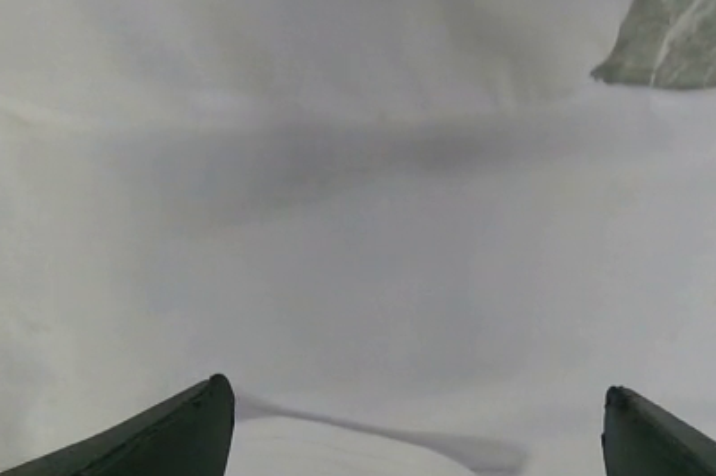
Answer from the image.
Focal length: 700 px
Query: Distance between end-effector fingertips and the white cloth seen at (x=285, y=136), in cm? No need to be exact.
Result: 11
